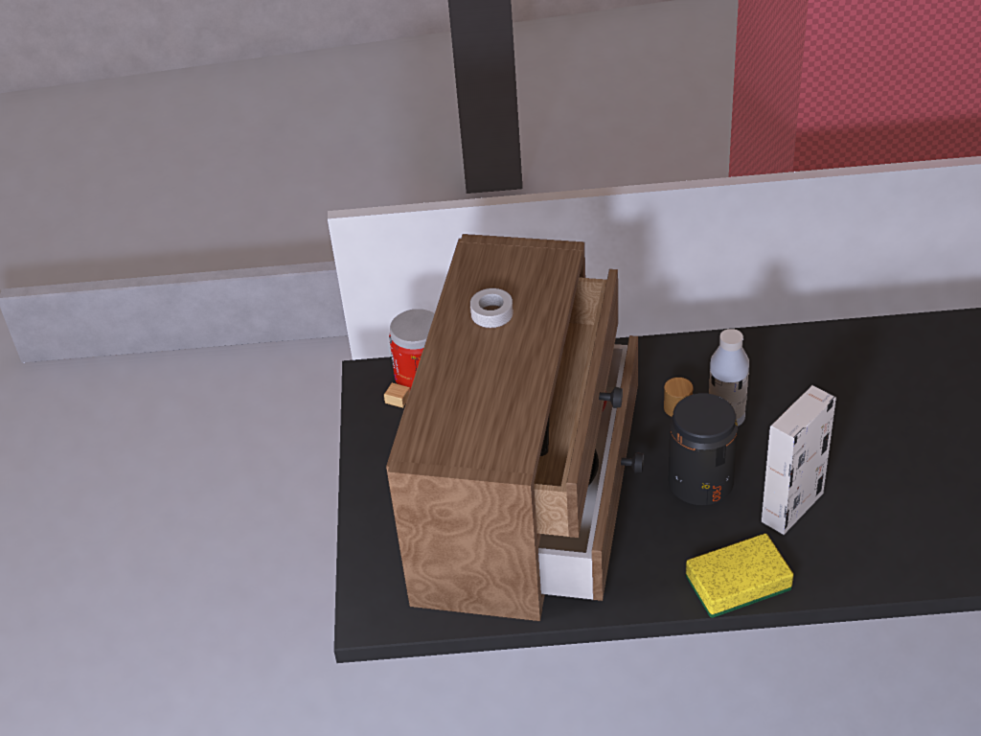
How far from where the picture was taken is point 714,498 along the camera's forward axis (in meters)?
1.963

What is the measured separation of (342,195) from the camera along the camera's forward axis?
13.215 feet

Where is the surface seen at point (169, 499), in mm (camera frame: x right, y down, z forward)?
(-705, 289, 3270)

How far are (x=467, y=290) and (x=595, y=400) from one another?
0.235 meters

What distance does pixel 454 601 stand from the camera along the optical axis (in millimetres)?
1863

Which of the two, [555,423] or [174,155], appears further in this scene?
[174,155]

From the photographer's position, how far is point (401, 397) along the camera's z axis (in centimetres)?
213.4

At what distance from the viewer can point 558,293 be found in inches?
75.55

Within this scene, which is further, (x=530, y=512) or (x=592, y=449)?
(x=592, y=449)

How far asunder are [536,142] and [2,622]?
1.945m

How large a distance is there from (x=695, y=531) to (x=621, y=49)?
277.8 centimetres

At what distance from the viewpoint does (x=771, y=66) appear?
2.748m

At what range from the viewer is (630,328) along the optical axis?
2470 millimetres

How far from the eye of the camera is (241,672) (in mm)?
2928

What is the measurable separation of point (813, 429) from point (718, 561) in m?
0.203

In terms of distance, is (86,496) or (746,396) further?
(86,496)

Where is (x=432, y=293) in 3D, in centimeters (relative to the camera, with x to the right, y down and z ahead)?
(-9.3, -11.9, 239.5)
